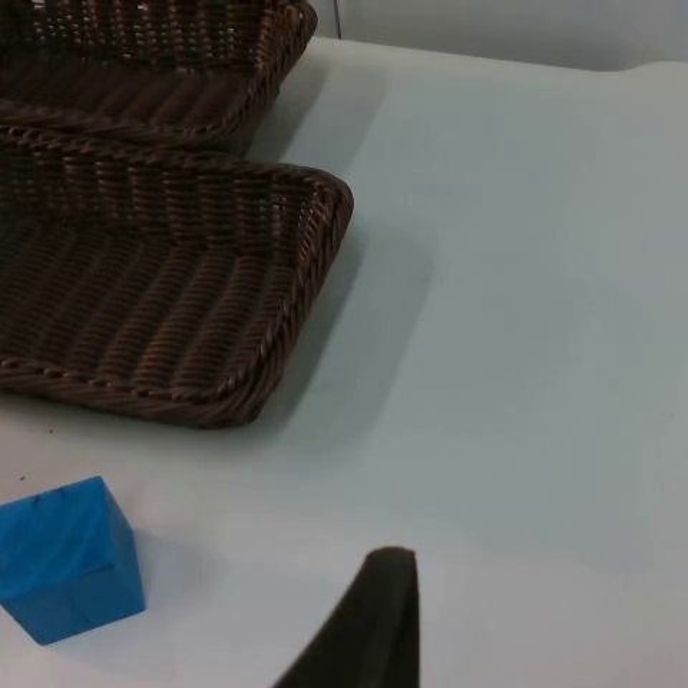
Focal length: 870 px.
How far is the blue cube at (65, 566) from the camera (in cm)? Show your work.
Real size ≈ 6.5 cm
Opposite edges: (43, 494), (85, 629)
Size in the image = √((85 - 43)² + (629 - 494)²) = 141 px
Distance from the camera = focal length × real size / size in the image = 870 × 6.5 / 141 = 40.1 cm
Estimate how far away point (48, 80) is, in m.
0.68
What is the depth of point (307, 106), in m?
0.69
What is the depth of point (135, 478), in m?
0.46
